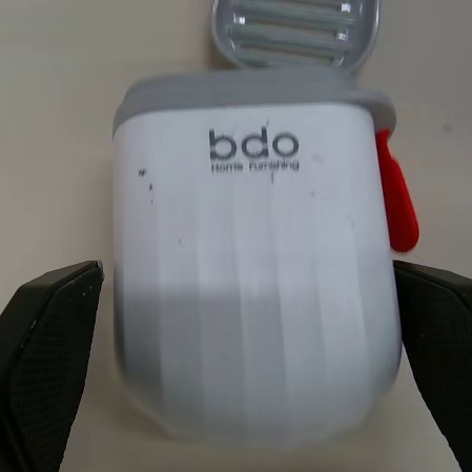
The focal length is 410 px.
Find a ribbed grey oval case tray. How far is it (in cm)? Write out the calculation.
Location: (254, 32)
Endpoints: (212, 36), (376, 36)
Size in pixels = 376 - 212 = 164 px
Actual size: about 5.1 cm
Depth = focal length * actual size / size in pixels = 410 * 5.1 / 164 = 12.8 cm
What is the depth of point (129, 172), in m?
0.09
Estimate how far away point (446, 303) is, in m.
0.07
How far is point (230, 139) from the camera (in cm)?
8.8
